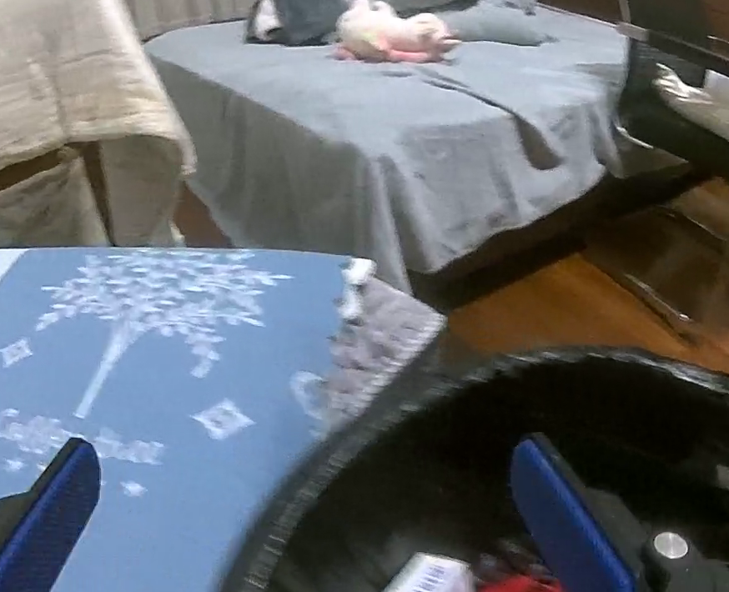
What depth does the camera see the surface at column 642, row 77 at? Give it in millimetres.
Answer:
1037 mm
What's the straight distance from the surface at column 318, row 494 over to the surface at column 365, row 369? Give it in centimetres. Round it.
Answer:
21 cm
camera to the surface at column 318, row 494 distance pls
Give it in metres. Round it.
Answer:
0.23 m
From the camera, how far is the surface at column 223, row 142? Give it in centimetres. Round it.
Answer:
132 cm
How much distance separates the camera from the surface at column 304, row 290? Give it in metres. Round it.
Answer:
0.38 m
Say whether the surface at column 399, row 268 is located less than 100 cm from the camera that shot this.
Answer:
yep
